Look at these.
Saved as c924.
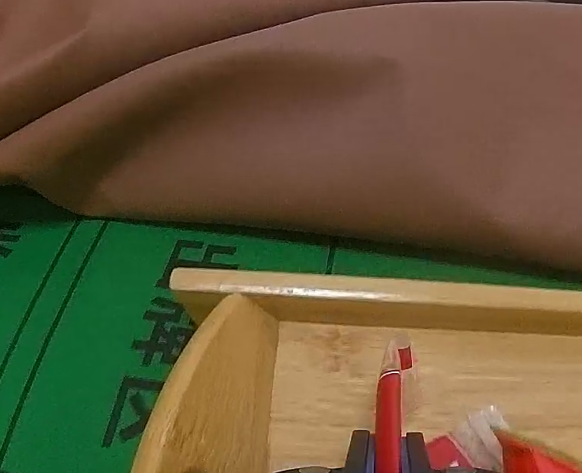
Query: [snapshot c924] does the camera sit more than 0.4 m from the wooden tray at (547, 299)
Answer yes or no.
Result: No
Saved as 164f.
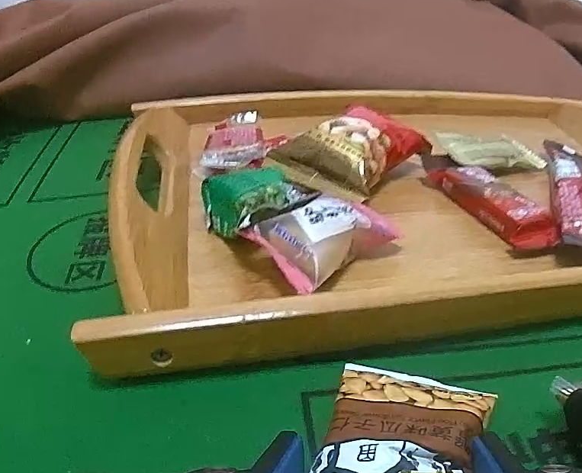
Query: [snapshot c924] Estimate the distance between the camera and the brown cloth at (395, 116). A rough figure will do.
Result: Approx. 0.24 m
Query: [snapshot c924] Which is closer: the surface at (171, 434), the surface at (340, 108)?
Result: The surface at (171, 434)
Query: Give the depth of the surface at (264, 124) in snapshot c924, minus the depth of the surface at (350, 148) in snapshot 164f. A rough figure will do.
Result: -0.05 m
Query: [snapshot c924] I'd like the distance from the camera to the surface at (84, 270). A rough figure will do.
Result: Approx. 0.26 m
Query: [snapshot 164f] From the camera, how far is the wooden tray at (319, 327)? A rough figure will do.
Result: Approx. 0.21 m
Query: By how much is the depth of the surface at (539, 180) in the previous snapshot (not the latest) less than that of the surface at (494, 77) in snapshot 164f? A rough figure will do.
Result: 0.23 m
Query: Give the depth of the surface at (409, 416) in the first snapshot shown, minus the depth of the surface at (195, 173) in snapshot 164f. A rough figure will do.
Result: -0.15 m
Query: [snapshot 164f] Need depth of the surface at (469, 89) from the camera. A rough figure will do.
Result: Approx. 0.46 m
